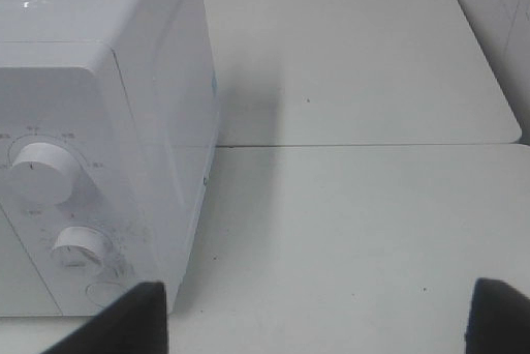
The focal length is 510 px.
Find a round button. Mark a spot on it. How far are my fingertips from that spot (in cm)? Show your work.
Where the fingertips would meet: at (318, 317), depth ≈ 12.0 cm
Round button: at (43, 174), depth ≈ 31.0 cm
Ahead = object depth − fingertip depth = 31.0 − 12.0 = 19.0 cm
Right of the fingertips ≈ -16.3 cm
Down from the fingertips ≈ -3.6 cm
Straight-line distance = √(ahead² + right² + down²) = √(19.0² + (-16.3)² + (-3.6)²) = 25.3 cm
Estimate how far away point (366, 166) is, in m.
0.609
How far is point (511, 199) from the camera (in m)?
0.570
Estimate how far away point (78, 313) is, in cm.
43.7
